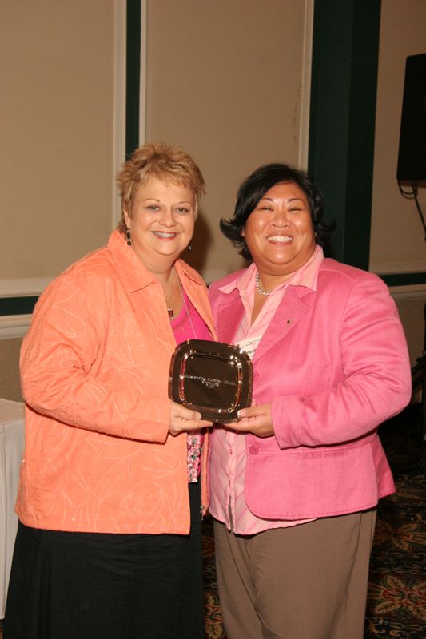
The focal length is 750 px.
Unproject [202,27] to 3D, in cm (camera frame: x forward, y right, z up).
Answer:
(409, -6, 159)

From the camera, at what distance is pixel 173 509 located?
6.04 feet

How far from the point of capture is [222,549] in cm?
211

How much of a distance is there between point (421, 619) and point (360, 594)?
1.07m

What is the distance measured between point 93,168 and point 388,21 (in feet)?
8.65

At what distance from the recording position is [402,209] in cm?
558

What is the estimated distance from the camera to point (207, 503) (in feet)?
6.80

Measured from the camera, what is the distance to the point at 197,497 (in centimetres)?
206

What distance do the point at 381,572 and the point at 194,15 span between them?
2958mm

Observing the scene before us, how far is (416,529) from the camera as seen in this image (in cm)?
375

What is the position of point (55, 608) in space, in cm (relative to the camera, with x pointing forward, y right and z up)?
(182, -38, -70)

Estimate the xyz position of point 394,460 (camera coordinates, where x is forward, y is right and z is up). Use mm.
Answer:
(4770, 1151, -895)

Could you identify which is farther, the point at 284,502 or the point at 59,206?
the point at 59,206

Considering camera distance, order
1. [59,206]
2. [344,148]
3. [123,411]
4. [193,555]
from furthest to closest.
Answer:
[344,148] > [59,206] > [193,555] > [123,411]

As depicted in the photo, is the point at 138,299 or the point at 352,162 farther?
the point at 352,162

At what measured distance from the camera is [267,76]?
178 inches

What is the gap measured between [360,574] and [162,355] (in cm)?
79

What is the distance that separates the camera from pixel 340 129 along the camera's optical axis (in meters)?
4.82

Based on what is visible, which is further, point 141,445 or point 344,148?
point 344,148

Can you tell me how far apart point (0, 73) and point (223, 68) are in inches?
57.0

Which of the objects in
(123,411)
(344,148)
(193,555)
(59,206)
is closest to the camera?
(123,411)

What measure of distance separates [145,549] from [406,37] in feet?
14.9

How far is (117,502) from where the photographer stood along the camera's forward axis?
180 centimetres
